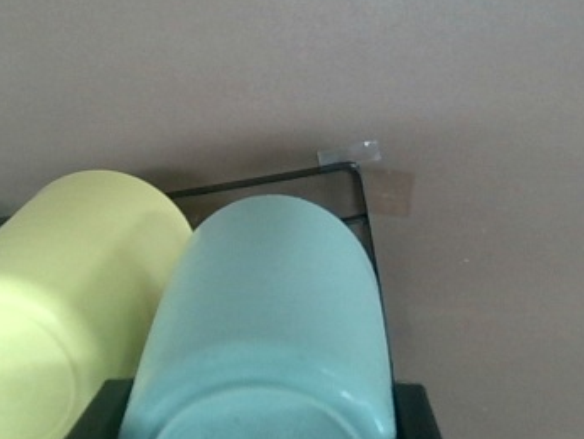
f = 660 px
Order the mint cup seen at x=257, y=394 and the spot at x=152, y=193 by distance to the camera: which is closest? The mint cup seen at x=257, y=394 is closer.
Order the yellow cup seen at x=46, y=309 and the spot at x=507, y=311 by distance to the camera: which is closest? The yellow cup seen at x=46, y=309 is closer.
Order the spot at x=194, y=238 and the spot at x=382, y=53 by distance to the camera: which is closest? The spot at x=194, y=238 is closer.
